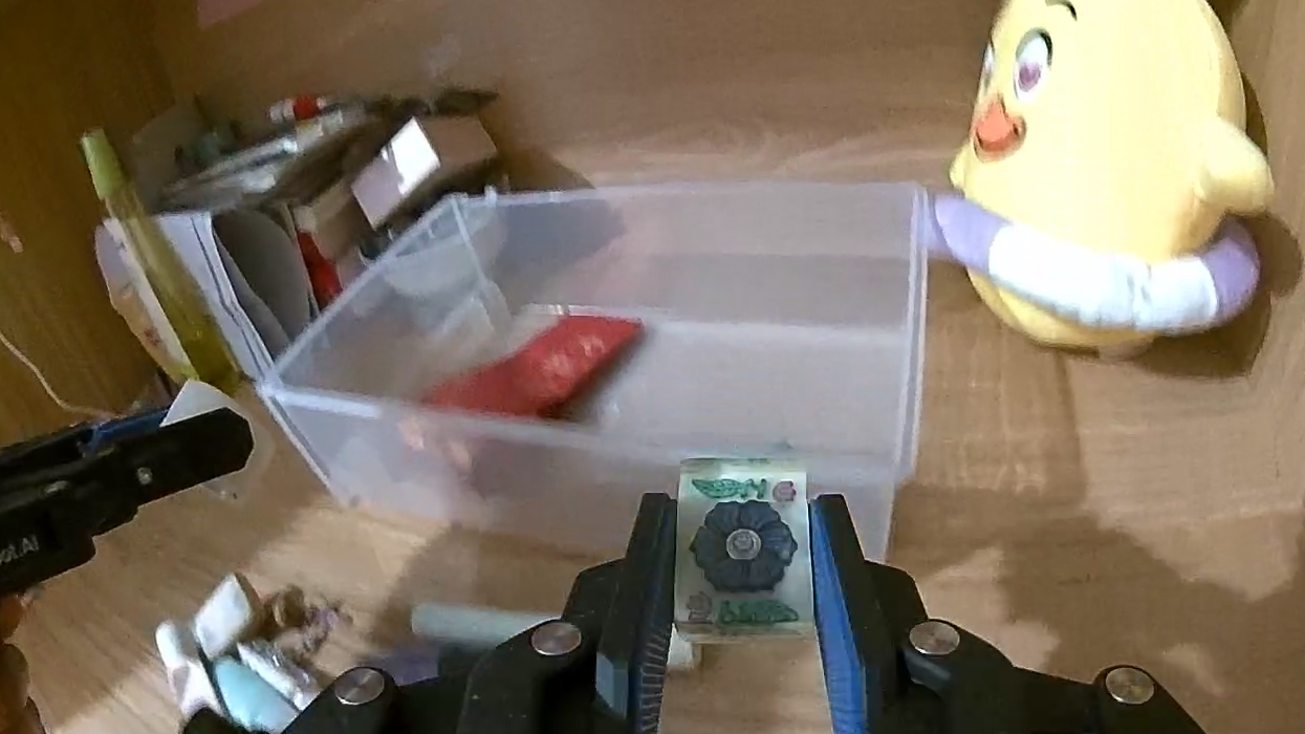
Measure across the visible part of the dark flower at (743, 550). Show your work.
Real size ≈ 1.7 cm
Opposite edges: (743, 502), (743, 590)
Size in pixels = 590 − 502 = 88 px
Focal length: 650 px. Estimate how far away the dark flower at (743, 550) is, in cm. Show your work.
Distance from the camera = focal length × real size ÷ size in pixels = 650 × 1.7 ÷ 88 = 12.6 cm
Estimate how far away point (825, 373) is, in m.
0.296
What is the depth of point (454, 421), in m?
0.192
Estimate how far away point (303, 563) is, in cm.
24.4
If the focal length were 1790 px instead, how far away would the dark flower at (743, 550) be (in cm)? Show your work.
Distance from the camera = focal length × real size ÷ size in pixels = 1790 × 1.7 ÷ 88 = 34.6 cm
